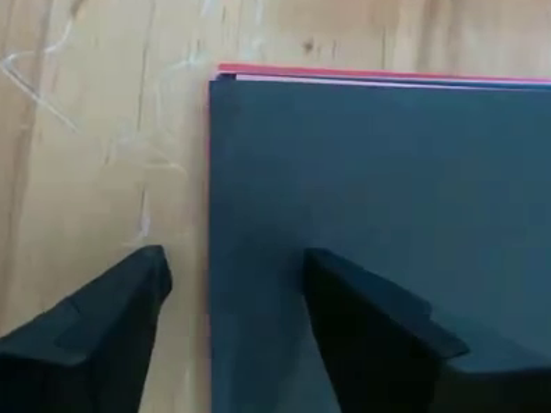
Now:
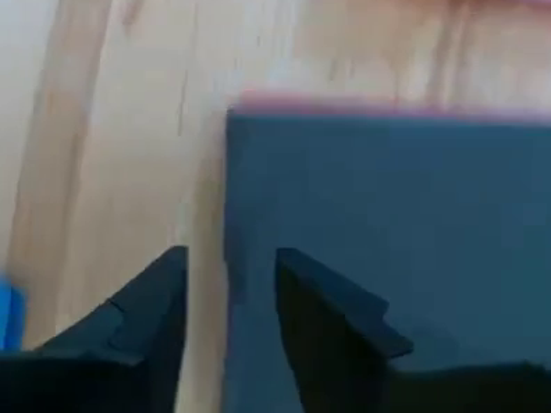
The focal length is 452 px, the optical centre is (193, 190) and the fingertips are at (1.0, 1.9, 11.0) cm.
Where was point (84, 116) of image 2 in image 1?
[29, 107]
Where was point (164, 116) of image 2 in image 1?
[124, 102]
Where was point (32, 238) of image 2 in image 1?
out of view
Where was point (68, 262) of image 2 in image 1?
[17, 278]
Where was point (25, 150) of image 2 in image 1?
out of view
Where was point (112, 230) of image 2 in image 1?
[66, 240]
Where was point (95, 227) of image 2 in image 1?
[46, 237]
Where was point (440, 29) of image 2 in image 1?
out of view
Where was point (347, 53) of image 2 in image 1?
[324, 25]
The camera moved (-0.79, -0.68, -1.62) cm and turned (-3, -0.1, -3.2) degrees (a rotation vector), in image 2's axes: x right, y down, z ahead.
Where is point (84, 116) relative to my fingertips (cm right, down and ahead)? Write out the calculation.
In image 1: (29, 107)
Lens distortion: small
Without the rotation = (29, 107) rotated by (3, 0.1, 3.2) degrees = (34, 73)
Disparity in x = 34 - 84 = -50 px
Pixels from centre = 34 - 193 = -159 px
Depth = (focal length × move right - pixels from centre × move ahead) / disparity = (452 × (-0.79) - (-159) × (-1.62)) / (-50) = (-357.08 - 257.58) / (-50) = -614.66 / (-50) = 12.3 cm
Right of the camera = (x - centre x) × depth / focal length = (84 - 193) × 12.3 / 452 = -3.0 cm
Down from the camera = (y - centre y) × depth / focal length = (116 - 190) × 12.3 / 452 = -2.0 cm
From the fingertips = (right, down, depth) - fingertips = (-3.0, -2.0, 12.3) - (1.0, 1.9, 11.0) = (-4.0, -3.9, 1.3) cm
Is that point where the fingertips would close? no
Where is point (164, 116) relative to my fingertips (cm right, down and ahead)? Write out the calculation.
In image 1: (124, 102)
Lens distortion: small
Without the rotation = (124, 102) rotated by (3, 0.1, 3.2) degrees = (130, 73)
Disparity in y = 73 - 116 = -43 px
Pixels from centre = 73 - 190 = -117 px
Depth = (focal length × move down - pixels from centre × move ahead) / disparity = (452 × (-0.68) - (-117) × (-1.62)) / (-43) = (-307.36 - 189.54) / (-43) = -496.9 / (-43) = 11.6 cm
Right of the camera = (x - centre x) × depth / focal length = (164 - 193) × 11.6 / 452 = -0.7 cm
Down from the camera = (y - centre y) × depth / focal length = (116 - 190) × 11.6 / 452 = -1.9 cm
From the fingertips = (right, down, depth) - fingertips = (-0.7, -1.9, 11.6) - (1.0, 1.9, 11.0) = (-1.7, -3.8, 0.6) cm
Is that point where the fingertips would close? no
